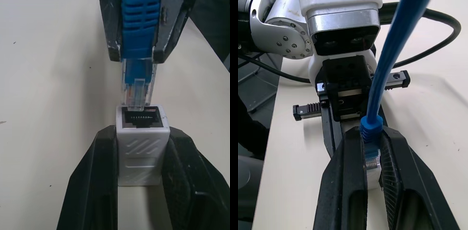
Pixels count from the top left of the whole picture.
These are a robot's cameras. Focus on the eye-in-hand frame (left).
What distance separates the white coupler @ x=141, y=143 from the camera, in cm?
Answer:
8.0 cm
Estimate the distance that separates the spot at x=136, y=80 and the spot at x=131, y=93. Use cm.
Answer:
0.6 cm
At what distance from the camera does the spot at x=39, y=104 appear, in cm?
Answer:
13.3 cm
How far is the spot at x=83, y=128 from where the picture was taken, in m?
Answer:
0.118 m
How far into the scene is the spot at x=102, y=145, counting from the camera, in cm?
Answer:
7.4 cm
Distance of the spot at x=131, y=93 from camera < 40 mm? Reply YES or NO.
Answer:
NO
